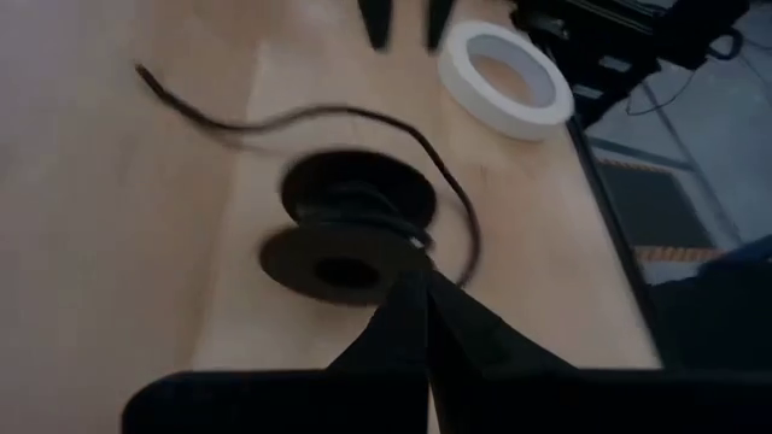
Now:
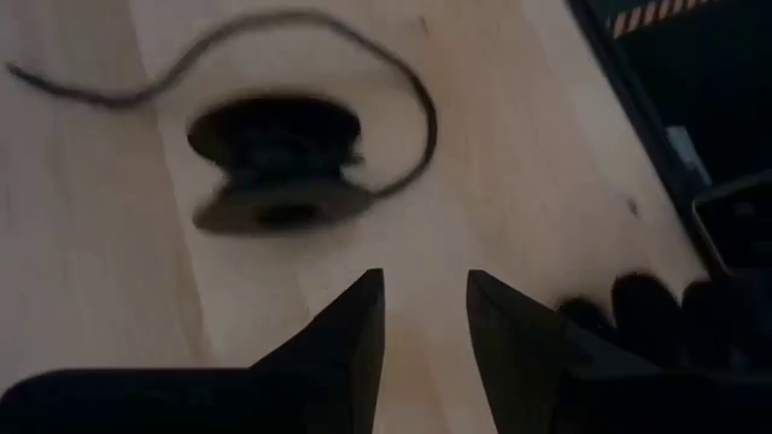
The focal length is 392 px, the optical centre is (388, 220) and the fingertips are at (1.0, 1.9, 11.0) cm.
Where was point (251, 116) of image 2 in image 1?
[350, 171]
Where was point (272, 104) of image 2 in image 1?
[379, 163]
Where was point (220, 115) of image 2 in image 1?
[326, 158]
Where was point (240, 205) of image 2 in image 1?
[314, 241]
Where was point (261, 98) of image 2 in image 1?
[373, 154]
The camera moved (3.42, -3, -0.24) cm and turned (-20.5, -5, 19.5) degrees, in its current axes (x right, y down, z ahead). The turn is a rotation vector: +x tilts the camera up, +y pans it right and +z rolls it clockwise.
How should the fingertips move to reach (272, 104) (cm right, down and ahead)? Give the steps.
In image 1: (379, 163)
Lens distortion: small
With the camera's turn undone = (379, 163) rotated by (20.5, 5, -19.5) degrees = (367, 9)
Parallax in x = 367 − 272 = 95 px
Pixels from centre = 367 − 388 = -21 px
Depth = (focal length × move right − pixels from centre × move ahead) / parallax = (392 × 3.42 − (-21) × (-0.24)) / 95 = (1340.64 − 5.04) / 95 = 1335.6 / 95 = 14.1 cm
Right of the camera = (x − centre x) × depth / focal length = (272 − 388) × 14.1 / 392 = -4.2 cm
Down from the camera = (y − centre y) × depth / focal length = (104 − 220) × 14.1 / 392 = -4.2 cm
Offset = (right, down, depth) − fingertips = (-4.2, -4.2, 14.1) − (1.0, 1.9, 11.0) = (-5.2, -6.1, 3.1) cm
Between the fingers? no
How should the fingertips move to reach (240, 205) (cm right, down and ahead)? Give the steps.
In image 1: (314, 241)
Lens distortion: small
With the camera's turn undone = (314, 241) rotated by (20.5, 5, -19.5) degrees = (334, 119)
Parallax in x = 334 − 240 = 94 px
Pixels from centre = 334 − 388 = -54 px
Depth = (focal length × move right − pixels from centre × move ahead) / parallax = (392 × 3.42 − (-54) × (-0.24)) / 94 = (1340.64 − 12.96) / 94 = 1327.68 / 94 = 14.1 cm
Right of the camera = (x − centre x) × depth / focal length = (240 − 388) × 14.1 / 392 = -5.3 cm
Down from the camera = (y − centre y) × depth / focal length = (205 − 220) × 14.1 / 392 = -0.5 cm
Offset = (right, down, depth) − fingertips = (-5.3, -0.5, 14.1) − (1.0, 1.9, 11.0) = (-6.3, -2.4, 3.1) cm
Between the fingers? no
